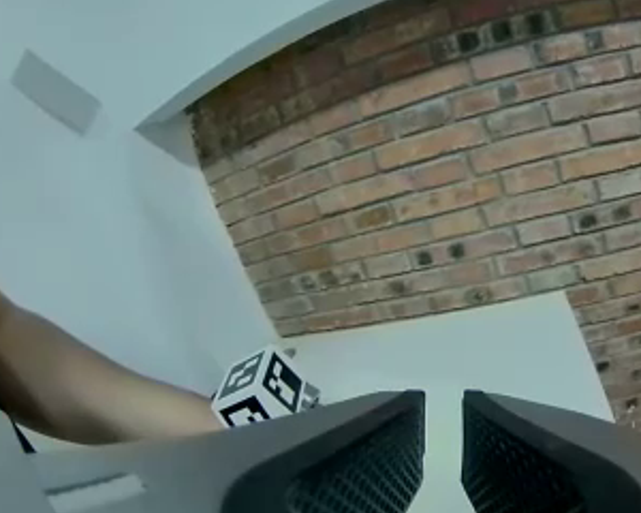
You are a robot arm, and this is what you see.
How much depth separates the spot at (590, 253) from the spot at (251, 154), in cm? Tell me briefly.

About 30.0 cm further away.

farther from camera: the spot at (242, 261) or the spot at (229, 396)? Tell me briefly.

the spot at (242, 261)

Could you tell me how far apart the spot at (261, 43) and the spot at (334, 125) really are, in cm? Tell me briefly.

Close to 21.8 cm.

